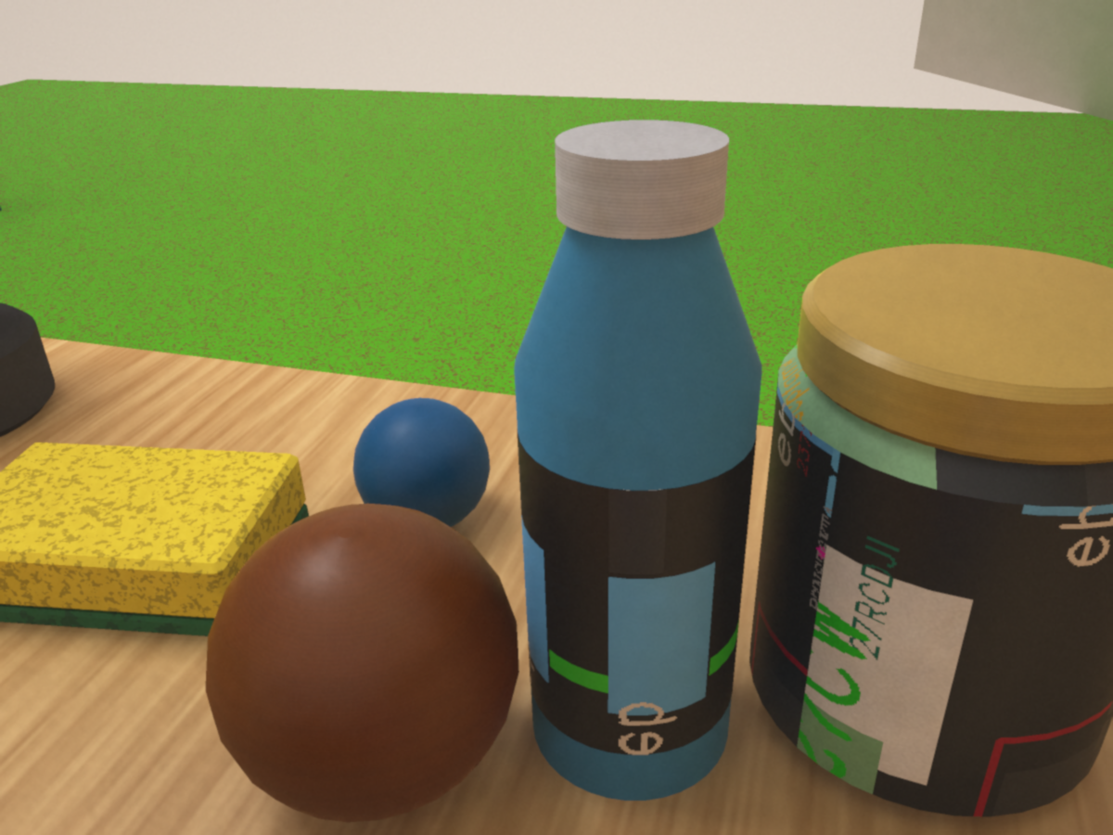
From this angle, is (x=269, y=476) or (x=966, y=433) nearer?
(x=966, y=433)

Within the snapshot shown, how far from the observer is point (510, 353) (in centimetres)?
204.6

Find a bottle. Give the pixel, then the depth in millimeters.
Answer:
[635,463], 165 millimeters

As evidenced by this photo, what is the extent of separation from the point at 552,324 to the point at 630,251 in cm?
2.0

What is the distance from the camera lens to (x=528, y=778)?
0.707 feet

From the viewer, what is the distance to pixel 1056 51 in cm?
407.5

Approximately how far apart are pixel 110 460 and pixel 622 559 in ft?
0.637

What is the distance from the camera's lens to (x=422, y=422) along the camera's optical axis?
27.8 centimetres

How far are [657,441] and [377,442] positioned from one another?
0.135m

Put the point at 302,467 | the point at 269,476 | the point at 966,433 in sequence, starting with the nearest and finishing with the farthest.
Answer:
the point at 966,433, the point at 269,476, the point at 302,467

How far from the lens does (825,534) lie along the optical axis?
18.5 cm

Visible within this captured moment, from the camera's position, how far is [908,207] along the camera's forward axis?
2.891 meters

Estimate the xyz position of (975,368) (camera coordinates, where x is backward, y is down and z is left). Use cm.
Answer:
(-16.0, -0.8, -7.2)

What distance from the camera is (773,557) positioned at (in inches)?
8.19

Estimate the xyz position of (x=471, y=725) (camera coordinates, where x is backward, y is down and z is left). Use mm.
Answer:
(-184, 61, 17)

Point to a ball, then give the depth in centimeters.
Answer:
[362,662], 17.2 centimeters

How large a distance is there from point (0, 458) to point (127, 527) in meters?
0.121

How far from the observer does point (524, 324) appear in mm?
2180

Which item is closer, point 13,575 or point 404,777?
point 404,777
